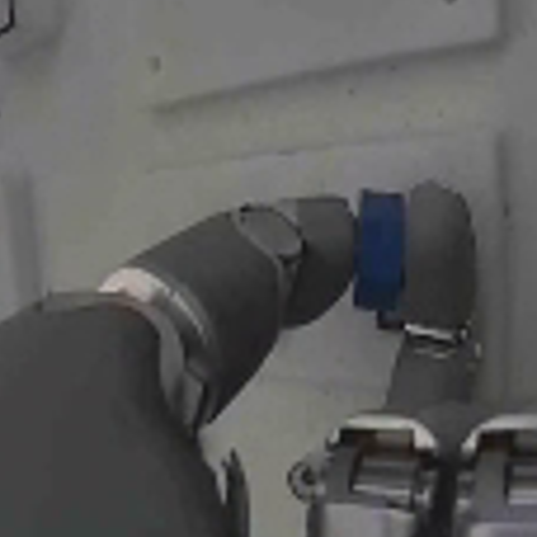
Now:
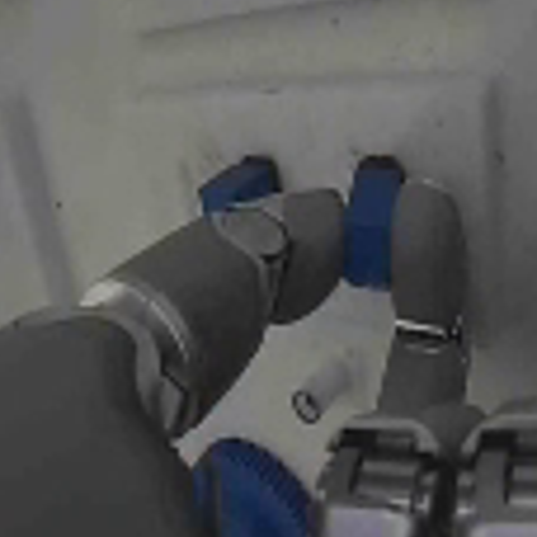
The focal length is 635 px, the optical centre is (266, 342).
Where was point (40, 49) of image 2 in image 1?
[53, 131]
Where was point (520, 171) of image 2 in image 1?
[525, 224]
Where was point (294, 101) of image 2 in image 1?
[310, 162]
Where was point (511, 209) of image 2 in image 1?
[516, 263]
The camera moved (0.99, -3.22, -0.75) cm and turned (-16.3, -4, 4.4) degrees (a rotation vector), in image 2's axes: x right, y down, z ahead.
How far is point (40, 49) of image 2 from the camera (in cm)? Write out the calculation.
Match in image 1: (53, 131)
Lens distortion: too large to triangulate
Depth ≈ 20.2 cm
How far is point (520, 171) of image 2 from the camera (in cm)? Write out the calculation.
Match in image 1: (525, 224)
Lens distortion: too large to triangulate
Depth ≈ 12.3 cm
